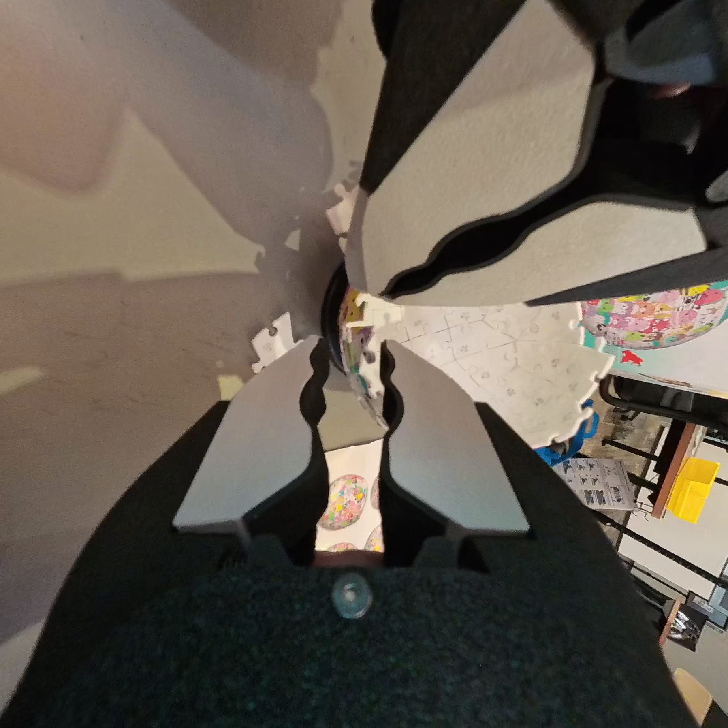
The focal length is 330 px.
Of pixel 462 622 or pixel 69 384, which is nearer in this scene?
pixel 462 622

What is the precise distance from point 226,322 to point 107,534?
0.118 metres

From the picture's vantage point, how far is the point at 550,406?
0.172 m

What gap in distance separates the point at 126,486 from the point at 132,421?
3.2 centimetres

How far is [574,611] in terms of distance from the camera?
0.052 metres

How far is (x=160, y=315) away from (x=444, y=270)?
12.3 cm

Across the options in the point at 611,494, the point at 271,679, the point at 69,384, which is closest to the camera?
the point at 271,679

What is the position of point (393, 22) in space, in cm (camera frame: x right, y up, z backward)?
(0.5, 6.3, -6.2)

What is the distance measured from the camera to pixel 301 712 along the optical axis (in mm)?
38

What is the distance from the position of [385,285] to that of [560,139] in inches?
2.28

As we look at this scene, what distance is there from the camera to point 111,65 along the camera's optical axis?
11.6 centimetres

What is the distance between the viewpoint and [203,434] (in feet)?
0.261

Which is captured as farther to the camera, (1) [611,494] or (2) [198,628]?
(1) [611,494]

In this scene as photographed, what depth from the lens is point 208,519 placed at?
6.1 centimetres

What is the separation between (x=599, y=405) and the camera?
2.961 m

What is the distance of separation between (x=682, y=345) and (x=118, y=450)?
415 mm

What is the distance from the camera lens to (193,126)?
0.442 feet

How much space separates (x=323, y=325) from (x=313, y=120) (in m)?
0.102

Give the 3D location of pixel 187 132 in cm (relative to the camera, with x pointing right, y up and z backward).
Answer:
(-7.3, 9.5, -13.4)

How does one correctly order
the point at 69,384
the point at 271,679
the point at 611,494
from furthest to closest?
the point at 611,494, the point at 69,384, the point at 271,679

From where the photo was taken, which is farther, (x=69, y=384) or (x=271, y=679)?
(x=69, y=384)

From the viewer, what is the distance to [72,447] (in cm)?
13.4

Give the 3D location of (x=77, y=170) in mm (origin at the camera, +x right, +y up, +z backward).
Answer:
(-104, 70, -116)
